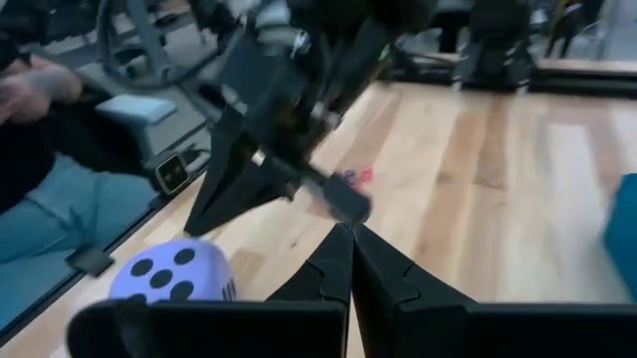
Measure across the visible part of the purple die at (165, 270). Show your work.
True size ≈ 8.4 cm
Endpoints: (119, 272), (230, 268)
Size in the image = √((230 - 119)² + (272 - 268)²) = 111 px
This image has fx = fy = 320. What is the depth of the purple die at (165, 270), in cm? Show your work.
Distance from the camera = focal length · true size / size in the image = 320 · 8.4 / 111 = 24.2 cm
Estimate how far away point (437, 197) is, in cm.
38.8
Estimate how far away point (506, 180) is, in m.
0.398
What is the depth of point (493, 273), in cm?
30.1
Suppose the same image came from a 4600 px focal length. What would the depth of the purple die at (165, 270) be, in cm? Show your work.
Distance from the camera = focal length · true size / size in the image = 4600 · 8.4 / 111 = 348.1 cm
